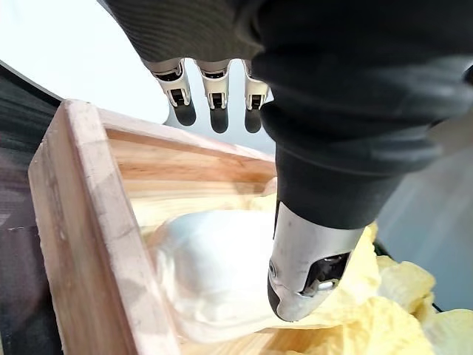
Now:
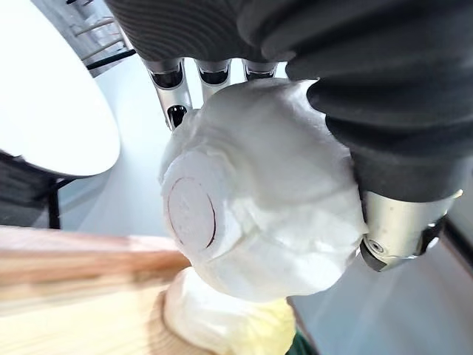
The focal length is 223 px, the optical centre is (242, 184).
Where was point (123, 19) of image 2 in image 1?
on the gripper
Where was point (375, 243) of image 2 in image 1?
on the gripper
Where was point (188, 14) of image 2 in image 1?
on the gripper
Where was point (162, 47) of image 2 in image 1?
on the gripper
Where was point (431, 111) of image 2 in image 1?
on the gripper
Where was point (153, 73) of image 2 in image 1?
on the gripper
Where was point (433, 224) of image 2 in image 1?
on the gripper
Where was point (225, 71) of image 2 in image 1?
on the gripper
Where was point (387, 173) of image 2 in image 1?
on the gripper
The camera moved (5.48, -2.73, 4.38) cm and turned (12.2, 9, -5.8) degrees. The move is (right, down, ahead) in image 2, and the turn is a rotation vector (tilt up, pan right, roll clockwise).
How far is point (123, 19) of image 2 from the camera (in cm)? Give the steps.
In image 1: it moves with the camera, so can't triangulate
Depth ≈ 7.4 cm
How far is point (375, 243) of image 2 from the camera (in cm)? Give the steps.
In image 1: it moves with the camera, so can't triangulate
Depth ≈ 8.8 cm
